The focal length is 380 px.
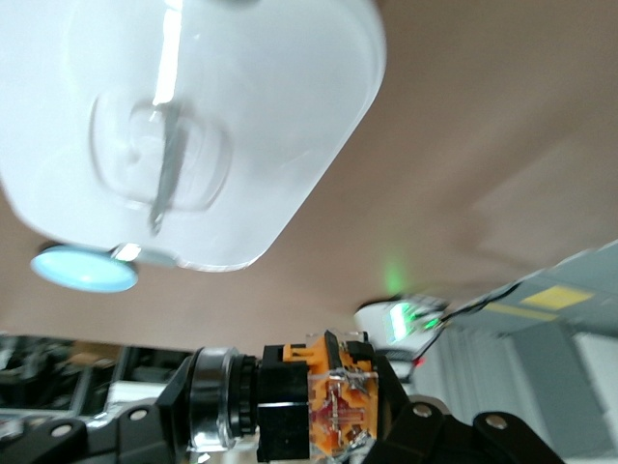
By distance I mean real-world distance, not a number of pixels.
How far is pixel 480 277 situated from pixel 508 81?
51.4 cm

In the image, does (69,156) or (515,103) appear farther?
(515,103)

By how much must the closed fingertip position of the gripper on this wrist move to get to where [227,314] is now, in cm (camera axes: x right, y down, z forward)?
(-21.2, 15.5, 82.7)

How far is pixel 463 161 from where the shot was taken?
49.8 centimetres

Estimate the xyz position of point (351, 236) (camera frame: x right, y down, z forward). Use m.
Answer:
(0.072, 0.005, 0.660)

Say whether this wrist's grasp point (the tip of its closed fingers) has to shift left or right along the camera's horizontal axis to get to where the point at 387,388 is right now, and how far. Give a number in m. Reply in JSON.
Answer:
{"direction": "right", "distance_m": 0.036}

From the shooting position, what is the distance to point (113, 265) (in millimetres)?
721

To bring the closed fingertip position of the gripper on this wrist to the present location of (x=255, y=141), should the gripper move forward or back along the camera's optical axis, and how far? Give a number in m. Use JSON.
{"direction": "forward", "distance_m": 0.098}

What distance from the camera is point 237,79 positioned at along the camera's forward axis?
8.60 inches

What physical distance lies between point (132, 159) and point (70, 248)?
50.2 cm

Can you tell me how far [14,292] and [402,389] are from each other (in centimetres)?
103.0

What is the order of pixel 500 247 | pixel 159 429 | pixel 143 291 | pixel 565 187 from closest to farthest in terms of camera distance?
pixel 159 429 → pixel 565 187 → pixel 500 247 → pixel 143 291

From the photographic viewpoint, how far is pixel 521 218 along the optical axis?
61.6cm

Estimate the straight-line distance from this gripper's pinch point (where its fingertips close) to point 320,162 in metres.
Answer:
0.164

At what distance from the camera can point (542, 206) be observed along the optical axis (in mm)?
587

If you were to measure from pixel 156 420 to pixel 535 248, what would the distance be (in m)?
0.758

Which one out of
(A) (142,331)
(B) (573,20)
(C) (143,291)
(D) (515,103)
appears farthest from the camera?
(A) (142,331)

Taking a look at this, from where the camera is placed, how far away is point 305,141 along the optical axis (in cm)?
26.2

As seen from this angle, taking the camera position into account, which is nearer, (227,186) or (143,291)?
(227,186)

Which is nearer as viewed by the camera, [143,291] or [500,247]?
[500,247]

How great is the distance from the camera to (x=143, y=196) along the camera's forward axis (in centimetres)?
31.9

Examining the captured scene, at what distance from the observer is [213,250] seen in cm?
39.3

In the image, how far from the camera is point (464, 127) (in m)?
0.448

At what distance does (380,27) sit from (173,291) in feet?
2.559

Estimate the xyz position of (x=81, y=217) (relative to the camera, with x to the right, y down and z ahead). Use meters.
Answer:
(-0.210, -0.015, 0.339)

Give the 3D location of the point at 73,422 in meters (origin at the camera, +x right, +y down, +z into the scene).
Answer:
(-0.068, 0.054, 0.106)

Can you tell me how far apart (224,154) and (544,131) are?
39.8 cm
